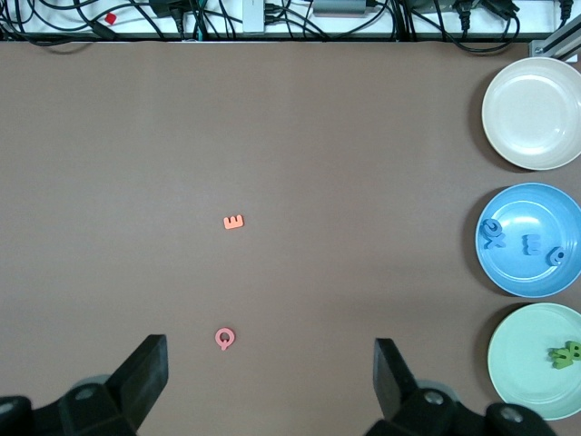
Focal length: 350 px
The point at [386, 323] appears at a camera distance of 62.2 centimeters.
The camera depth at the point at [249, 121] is 63.3 centimeters.
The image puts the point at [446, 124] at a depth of 63.2 centimeters.
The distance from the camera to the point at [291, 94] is 63.4 centimeters.
